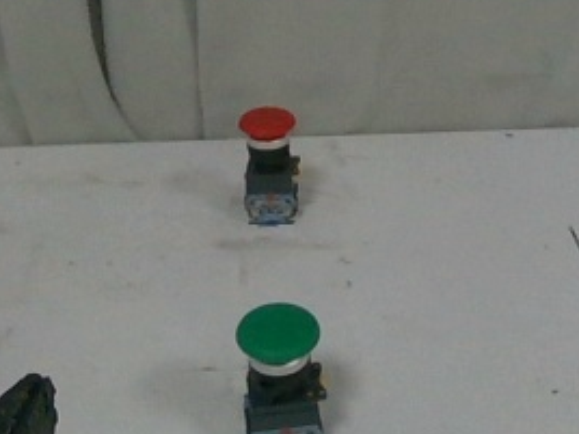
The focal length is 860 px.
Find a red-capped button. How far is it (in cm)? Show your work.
Position in the image: (266, 121)
Endpoints: (238, 124), (294, 124)
Size in pixels = 294 - 238 = 56 px
Physical size: about 3.7 cm
Distance = focal length * physical size / size in pixels = 860 * 3.7 / 56 = 56.8 cm
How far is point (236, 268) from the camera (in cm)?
56.1
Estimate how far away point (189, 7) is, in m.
0.629
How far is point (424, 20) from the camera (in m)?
0.644
